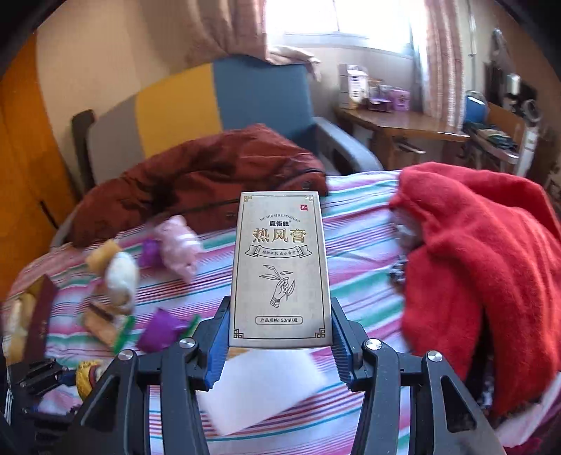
the depth at the wooden desk? -> It's roughly 0.649 m from the lens.
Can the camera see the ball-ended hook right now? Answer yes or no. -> No.
